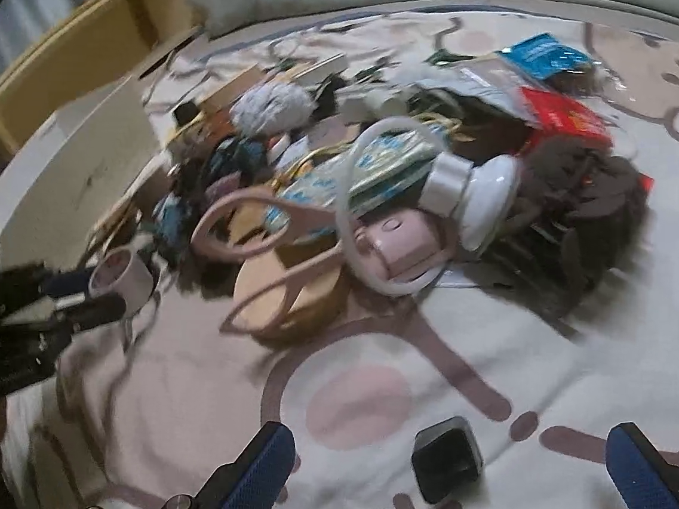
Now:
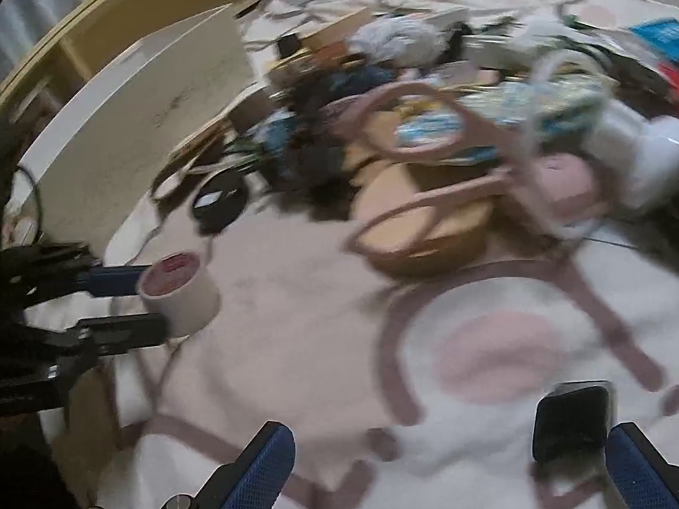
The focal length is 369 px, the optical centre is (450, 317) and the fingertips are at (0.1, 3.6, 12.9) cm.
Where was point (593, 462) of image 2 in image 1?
[454, 489]
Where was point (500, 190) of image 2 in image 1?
[343, 259]
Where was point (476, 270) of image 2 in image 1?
[337, 330]
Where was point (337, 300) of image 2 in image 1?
[229, 370]
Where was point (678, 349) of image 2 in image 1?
[526, 377]
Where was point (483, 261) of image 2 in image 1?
[343, 321]
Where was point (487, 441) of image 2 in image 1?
[354, 480]
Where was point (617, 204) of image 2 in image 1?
[458, 249]
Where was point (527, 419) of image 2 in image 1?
[386, 458]
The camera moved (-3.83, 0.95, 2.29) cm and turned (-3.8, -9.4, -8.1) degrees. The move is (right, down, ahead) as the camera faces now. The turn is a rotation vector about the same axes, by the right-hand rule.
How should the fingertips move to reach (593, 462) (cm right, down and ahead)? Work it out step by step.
Match in image 1: (454, 489)
Lens distortion: too large to triangulate
Estimated depth ≈ 11.4 cm
Right of the camera ≈ 4.9 cm
Down from the camera ≈ 5.0 cm
From the fingertips = (right, down, depth) - fingertips = (4.9, 5.0, 11.4) - (0.1, 3.6, 12.9) = (4.8, 1.4, -1.5) cm
Would closing now pinch that exact spot? maybe
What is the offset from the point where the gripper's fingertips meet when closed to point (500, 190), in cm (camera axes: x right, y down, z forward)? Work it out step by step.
Match in image 1: (343, 259)
Lens distortion: too large to triangulate
Estimated depth ≈ 14.2 cm
Right of the camera ≈ 2.0 cm
Down from the camera ≈ -5.1 cm
From the fingertips = (right, down, depth) - fingertips = (2.0, -5.1, 14.2) - (0.1, 3.6, 12.9) = (1.9, -8.7, 1.3) cm
Would closing now pinch that exact spot? no
